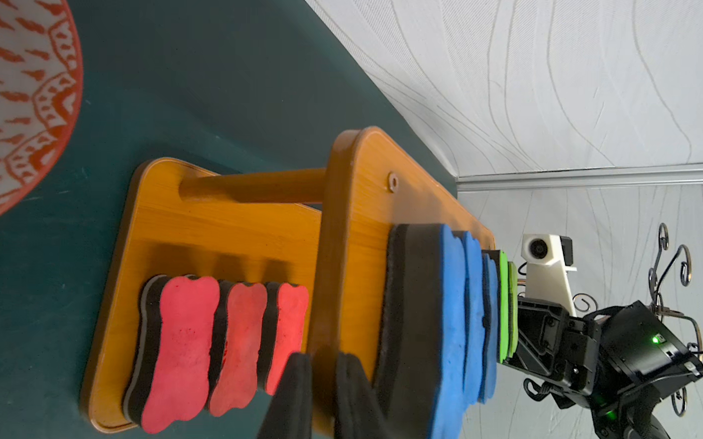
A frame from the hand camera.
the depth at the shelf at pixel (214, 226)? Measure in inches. 8.5 in
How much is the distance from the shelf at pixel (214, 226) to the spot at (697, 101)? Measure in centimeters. 62.6 cm
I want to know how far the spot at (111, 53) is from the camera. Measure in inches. 6.4 in
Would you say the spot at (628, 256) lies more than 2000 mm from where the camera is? No
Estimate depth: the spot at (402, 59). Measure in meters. 0.420 m
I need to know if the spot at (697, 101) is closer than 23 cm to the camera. No
